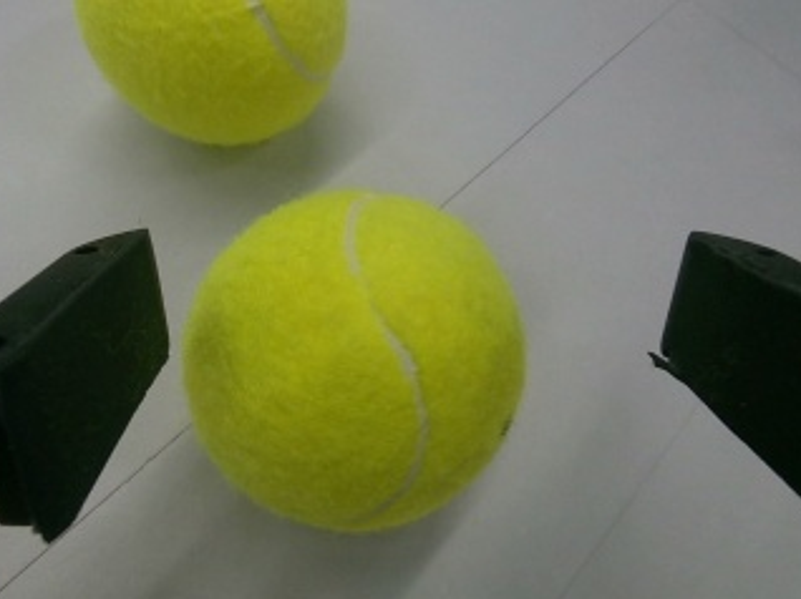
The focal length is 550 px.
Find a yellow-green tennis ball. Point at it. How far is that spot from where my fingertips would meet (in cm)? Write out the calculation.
Where the fingertips would meet: pixel (404, 278), depth ≈ 10.8 cm
Yellow-green tennis ball: pixel (217, 66), depth ≈ 12.0 cm
Ahead = object depth - fingertip depth = 12.0 - 10.8 = 1.2 cm
Right of the fingertips ≈ -4.0 cm
Down from the fingertips ≈ -4.7 cm
Total distance = sqrt(ahead^2 + right^2 + down^2) = sqrt(1.2^2 + (-4.0)^2 + (-4.7)^2) = 6.3 cm
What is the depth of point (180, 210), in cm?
15.2
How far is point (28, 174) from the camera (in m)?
0.150
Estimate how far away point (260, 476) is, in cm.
8.9
